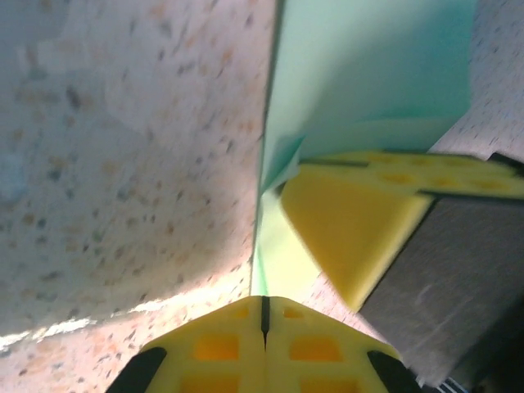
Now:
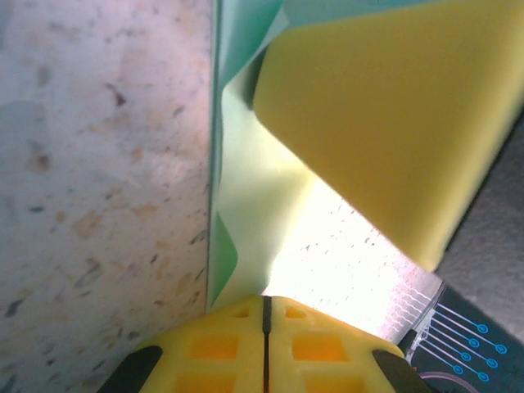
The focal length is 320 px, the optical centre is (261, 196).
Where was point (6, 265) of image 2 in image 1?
[146, 276]
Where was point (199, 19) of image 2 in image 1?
[253, 159]
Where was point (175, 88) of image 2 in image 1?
[236, 192]
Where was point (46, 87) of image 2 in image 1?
[179, 199]
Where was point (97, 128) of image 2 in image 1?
[195, 214]
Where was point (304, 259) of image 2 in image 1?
[306, 287]
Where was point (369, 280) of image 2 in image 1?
hidden
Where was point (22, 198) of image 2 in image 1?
[159, 246]
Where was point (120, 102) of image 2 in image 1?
[208, 202]
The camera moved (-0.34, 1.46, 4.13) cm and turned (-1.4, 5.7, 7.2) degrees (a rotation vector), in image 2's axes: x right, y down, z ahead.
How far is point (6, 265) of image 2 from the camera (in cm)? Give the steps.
Match in image 1: (146, 276)
Lens distortion: small
Corrected for the turn = (146, 276) rotated by (1.4, -5.7, -7.2) degrees = (121, 287)
Parallax in x = 121 - 6 = 115 px
Pixels from centre = 121 - 261 = -140 px
Depth = (focal length · move right - pixels from centre · move ahead) / parallax = (320 · (-0.34) - (-140) · 4.13) / 115 = (-108.8 - (-578.2)) / 115 = 469.4 / 115 = 4.1 cm
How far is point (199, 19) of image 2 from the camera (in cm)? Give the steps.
Match in image 1: (253, 159)
Lens distortion: small
Corrected for the turn = (253, 159) rotated by (1.4, -5.7, -7.2) degrees = (216, 154)
Parallax in y = 154 - 19 = 135 px
Pixels from centre = 154 - 196 = -42 px
Depth = (focal length · move down - pixels from centre · move ahead) / parallax = (320 · 1.46 - (-42) · 4.13) / 135 = (467.2 - (-173.46)) / 135 = 640.66 / 135 = 4.7 cm
